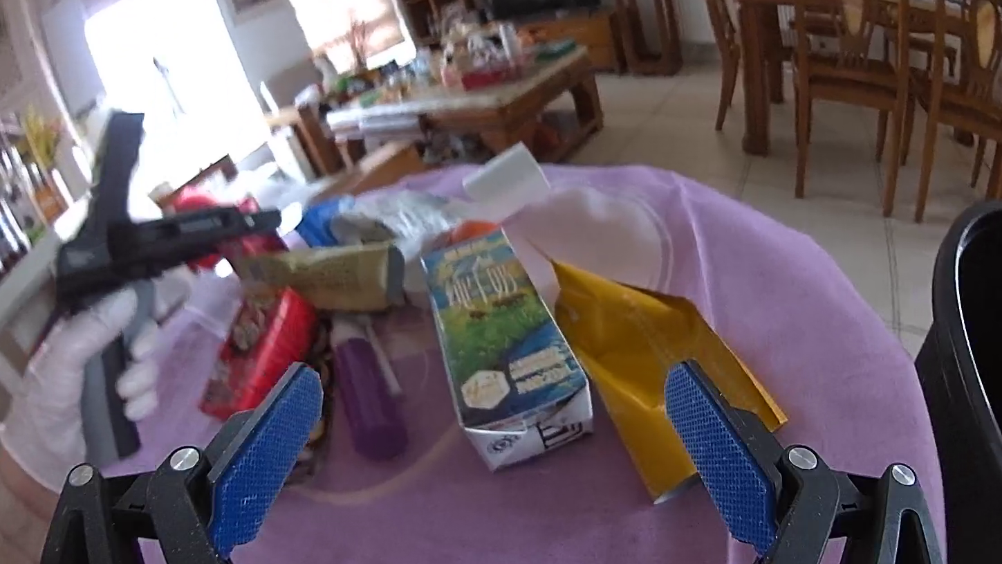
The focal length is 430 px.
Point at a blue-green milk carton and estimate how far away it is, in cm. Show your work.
Position in the image: (505, 337)
Opposite edges: (445, 369), (557, 326)
Size in the image = √((557 − 445)² + (369 − 326)²) = 120 px
Real size ≈ 4.0 cm
Distance = focal length × real size ÷ size in the image = 430 × 4.0 ÷ 120 = 14.3 cm
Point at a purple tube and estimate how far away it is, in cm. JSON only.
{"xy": [370, 399], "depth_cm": 16.4}
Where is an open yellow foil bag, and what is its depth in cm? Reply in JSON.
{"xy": [646, 365], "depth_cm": 14.3}
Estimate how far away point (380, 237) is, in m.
0.251
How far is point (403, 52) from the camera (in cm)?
381.7
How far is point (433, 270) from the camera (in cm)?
18.7
